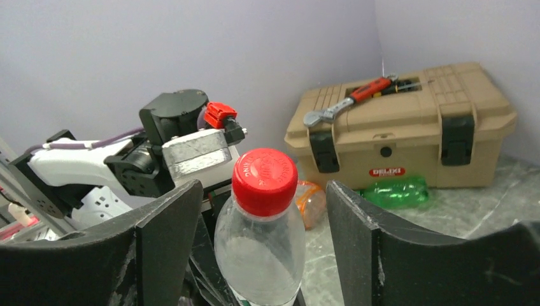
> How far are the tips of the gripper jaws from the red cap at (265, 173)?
The fingertips are 2.1 cm from the red cap at (265, 173).
